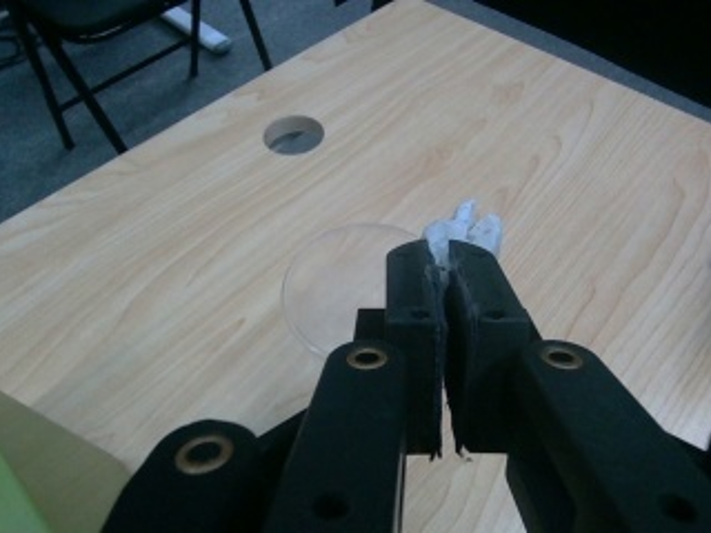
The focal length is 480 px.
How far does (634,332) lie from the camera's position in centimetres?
28.5

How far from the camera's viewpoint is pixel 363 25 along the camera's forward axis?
49.8cm

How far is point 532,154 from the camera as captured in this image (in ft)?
1.244

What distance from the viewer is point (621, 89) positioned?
0.423 m

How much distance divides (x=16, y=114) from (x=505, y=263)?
1.646 metres

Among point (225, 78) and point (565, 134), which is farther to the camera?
point (225, 78)

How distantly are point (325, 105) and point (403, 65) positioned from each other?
92 mm

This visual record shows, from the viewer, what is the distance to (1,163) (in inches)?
53.34

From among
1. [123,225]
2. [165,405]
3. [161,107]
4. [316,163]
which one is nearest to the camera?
[165,405]

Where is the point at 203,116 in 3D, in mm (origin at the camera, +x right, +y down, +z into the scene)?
(-131, -130, 426)

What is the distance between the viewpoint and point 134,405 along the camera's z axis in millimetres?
278

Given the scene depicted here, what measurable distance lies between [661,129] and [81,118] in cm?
151.2

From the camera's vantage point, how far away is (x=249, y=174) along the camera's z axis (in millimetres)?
381

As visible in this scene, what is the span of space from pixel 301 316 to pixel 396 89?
0.968ft

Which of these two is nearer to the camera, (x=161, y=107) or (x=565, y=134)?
(x=565, y=134)

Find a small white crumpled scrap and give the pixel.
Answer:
(463,232)

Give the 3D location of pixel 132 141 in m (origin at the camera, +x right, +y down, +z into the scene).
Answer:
(-0.611, -0.346, 1.370)

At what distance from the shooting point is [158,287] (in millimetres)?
324
